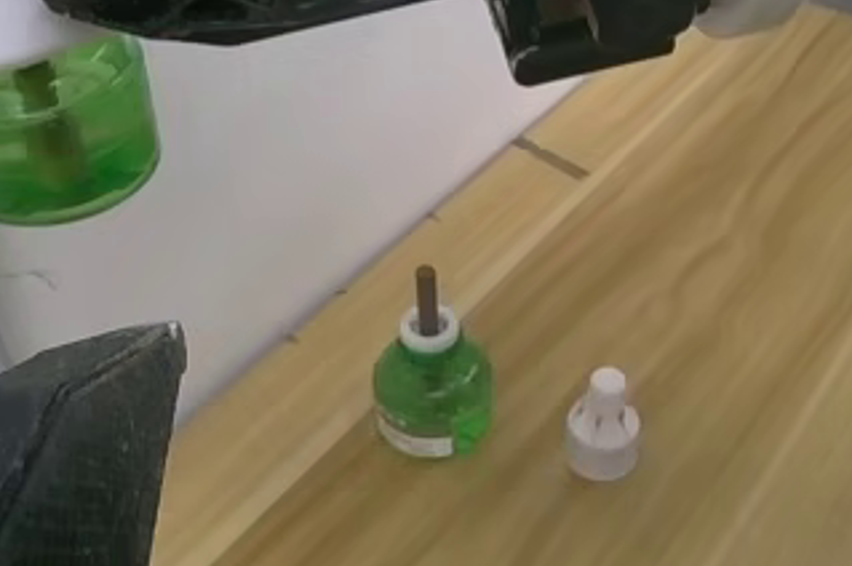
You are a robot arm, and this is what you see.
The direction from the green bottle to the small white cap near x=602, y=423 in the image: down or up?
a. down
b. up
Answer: a.
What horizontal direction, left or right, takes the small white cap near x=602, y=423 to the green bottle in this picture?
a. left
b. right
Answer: a.
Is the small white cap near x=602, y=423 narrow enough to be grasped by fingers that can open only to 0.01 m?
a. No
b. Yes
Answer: a.
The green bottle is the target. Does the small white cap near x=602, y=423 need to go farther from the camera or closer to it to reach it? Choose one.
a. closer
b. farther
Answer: a.
